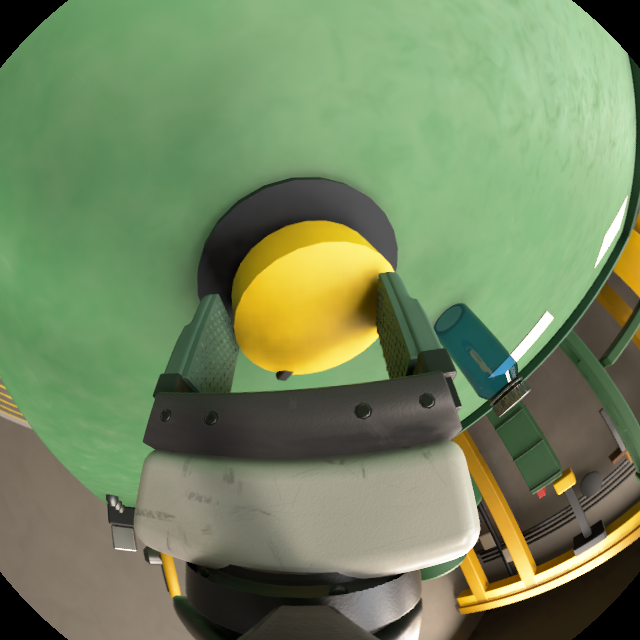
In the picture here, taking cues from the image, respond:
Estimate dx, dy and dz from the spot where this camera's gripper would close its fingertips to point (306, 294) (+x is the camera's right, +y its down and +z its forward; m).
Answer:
(0.004, -0.006, -0.021)

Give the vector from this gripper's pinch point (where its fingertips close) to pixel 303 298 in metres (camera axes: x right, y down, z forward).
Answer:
(0.003, -0.004, -0.020)

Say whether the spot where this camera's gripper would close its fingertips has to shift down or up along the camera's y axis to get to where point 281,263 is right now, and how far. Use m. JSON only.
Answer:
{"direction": "up", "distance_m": 0.020}

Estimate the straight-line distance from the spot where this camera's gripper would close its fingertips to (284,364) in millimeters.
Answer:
34

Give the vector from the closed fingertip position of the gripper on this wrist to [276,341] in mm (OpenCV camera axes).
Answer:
(-12, 16, -7)

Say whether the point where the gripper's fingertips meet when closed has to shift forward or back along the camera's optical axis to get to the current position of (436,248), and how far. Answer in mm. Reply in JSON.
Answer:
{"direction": "forward", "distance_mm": 58}

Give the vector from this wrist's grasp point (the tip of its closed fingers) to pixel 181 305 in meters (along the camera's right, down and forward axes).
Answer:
(-0.085, -0.005, 0.020)

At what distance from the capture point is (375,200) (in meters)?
0.144

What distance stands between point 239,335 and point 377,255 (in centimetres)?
8.3

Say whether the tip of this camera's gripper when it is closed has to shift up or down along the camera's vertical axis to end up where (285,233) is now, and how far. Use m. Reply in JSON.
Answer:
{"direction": "up", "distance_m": 0.038}

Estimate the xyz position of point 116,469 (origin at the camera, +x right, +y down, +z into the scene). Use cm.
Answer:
(-42.0, 30.9, 31.4)

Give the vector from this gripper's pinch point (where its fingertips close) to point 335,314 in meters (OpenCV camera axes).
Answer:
(0.018, 0.003, -0.012)

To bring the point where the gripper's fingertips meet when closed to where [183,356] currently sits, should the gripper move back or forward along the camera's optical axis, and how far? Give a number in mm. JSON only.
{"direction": "back", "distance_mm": 42}

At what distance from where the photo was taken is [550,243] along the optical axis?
0.822 ft

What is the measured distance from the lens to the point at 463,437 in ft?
11.194

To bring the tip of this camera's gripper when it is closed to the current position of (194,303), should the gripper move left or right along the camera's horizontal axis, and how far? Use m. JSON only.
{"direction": "left", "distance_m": 0.076}

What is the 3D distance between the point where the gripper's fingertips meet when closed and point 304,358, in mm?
27

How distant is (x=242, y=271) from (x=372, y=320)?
0.075 m

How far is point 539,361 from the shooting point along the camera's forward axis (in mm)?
780

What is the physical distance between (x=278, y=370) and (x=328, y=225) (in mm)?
92
